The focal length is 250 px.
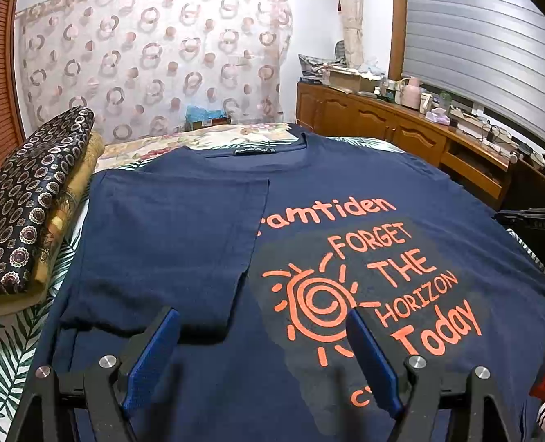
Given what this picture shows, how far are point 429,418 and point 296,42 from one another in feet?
8.30

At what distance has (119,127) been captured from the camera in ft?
5.43

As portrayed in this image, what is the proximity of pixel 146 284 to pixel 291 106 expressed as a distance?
7.880 ft

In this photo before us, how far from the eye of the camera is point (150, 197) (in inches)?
9.31

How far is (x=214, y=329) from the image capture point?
135 millimetres

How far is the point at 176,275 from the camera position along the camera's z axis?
0.547 ft

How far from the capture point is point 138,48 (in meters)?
1.39

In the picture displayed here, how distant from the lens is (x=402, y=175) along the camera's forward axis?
1.155ft

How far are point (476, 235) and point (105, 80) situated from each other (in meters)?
2.20

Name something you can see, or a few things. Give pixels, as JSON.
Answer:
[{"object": "leaf-print bedspread", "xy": [11, 364]}]

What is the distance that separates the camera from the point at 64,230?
173 mm

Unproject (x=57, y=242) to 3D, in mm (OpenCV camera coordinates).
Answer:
(-181, 13, 156)

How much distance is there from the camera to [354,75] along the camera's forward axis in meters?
1.59

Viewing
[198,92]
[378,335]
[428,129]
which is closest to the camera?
[378,335]

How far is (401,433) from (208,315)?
0.404ft

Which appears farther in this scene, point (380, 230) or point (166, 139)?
point (166, 139)

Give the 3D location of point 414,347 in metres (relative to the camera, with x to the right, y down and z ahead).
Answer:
(0.095, 0.081, 0.133)

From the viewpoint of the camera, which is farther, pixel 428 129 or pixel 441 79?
pixel 441 79
